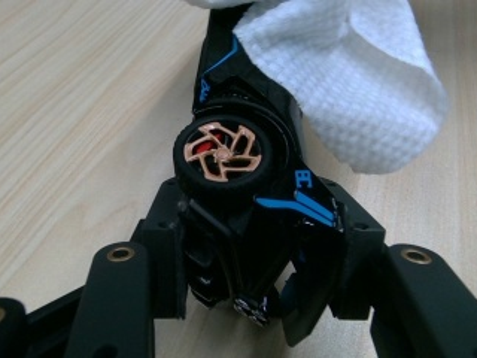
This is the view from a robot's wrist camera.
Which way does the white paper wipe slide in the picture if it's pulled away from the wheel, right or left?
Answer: right
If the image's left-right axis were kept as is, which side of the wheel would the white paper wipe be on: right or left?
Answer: right
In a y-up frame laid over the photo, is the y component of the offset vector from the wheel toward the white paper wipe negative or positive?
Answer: positive
